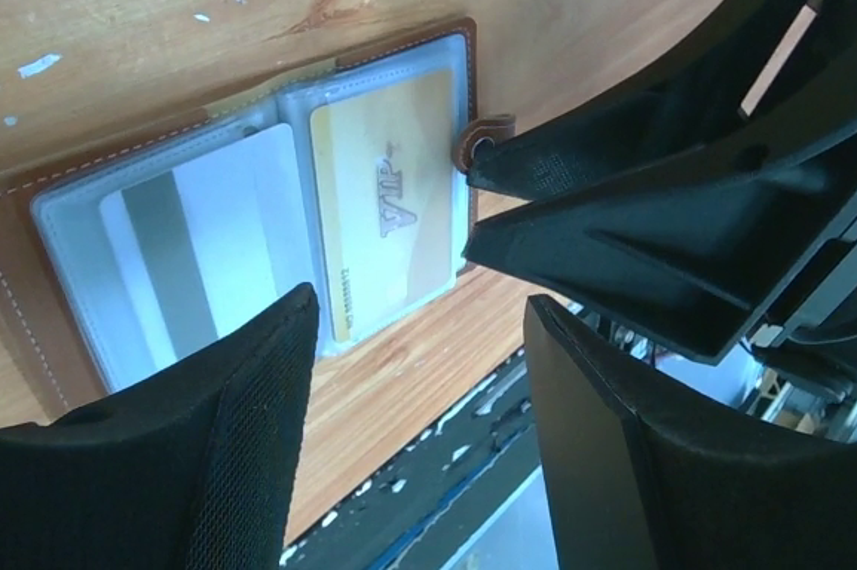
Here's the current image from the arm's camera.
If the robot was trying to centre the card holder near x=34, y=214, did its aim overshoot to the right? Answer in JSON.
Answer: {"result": "yes"}
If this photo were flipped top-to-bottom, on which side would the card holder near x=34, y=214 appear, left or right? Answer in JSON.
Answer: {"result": "left"}
